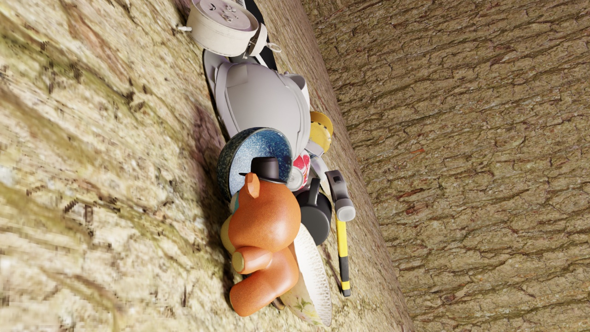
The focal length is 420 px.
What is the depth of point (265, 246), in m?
0.44
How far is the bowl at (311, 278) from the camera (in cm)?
58.4
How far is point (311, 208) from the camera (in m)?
0.72
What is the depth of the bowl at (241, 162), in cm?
55.3
